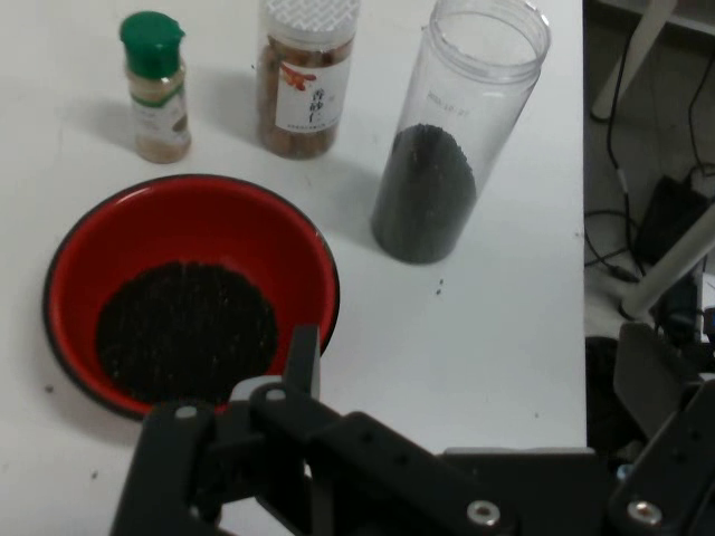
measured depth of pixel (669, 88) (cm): 144.0
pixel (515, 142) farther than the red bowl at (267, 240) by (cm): 12.4
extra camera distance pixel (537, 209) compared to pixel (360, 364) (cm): 8.6
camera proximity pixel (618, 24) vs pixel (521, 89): pixel (521, 89)
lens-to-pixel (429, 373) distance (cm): 42.5
